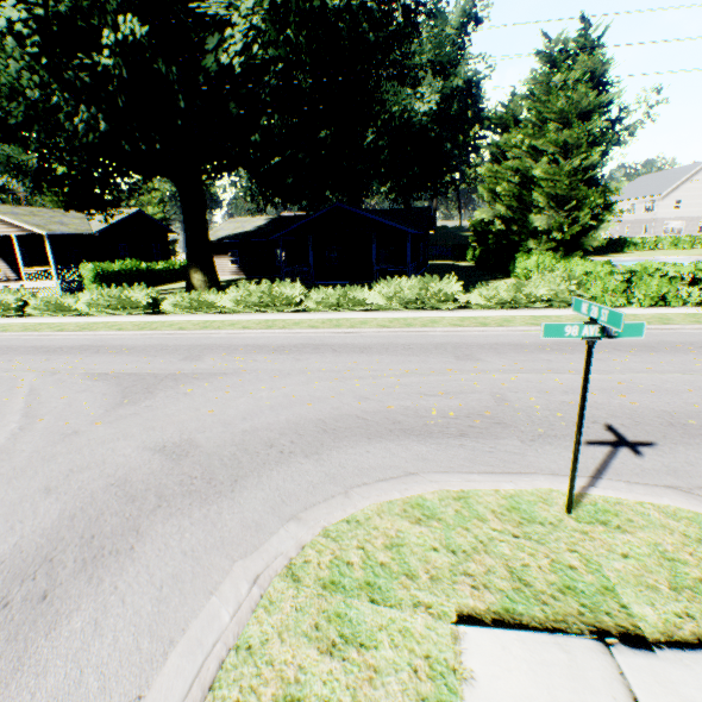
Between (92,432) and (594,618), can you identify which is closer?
(594,618)

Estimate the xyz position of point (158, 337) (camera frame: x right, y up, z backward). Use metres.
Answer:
(-7.28, 0.53, -14.28)

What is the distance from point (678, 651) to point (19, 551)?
21.2ft

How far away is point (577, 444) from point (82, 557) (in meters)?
5.62

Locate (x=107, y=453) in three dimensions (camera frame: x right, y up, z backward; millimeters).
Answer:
(-4044, -1702, -6308)

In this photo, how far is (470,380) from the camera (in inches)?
352

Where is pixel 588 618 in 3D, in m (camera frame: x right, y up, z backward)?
(2.02, -2.28, -3.34)

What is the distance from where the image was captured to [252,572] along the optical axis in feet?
13.0

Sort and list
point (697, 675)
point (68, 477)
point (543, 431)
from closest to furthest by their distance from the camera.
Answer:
point (697, 675) → point (68, 477) → point (543, 431)

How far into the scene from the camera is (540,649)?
122 inches

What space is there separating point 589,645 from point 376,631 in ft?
5.56

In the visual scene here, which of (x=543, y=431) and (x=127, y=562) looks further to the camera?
(x=543, y=431)

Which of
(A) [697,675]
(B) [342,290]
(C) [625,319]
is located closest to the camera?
(A) [697,675]

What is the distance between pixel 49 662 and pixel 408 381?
7.20 metres

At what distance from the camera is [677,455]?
5.75 m

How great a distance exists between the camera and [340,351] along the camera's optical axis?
11.6m

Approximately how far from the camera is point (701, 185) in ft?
190

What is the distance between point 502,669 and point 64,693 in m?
3.38

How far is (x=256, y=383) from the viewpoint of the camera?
30.1 feet

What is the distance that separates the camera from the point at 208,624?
3.47 meters

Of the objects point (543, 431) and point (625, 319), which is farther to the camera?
point (625, 319)

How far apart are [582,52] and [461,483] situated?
5622 centimetres

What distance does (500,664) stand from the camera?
9.88ft
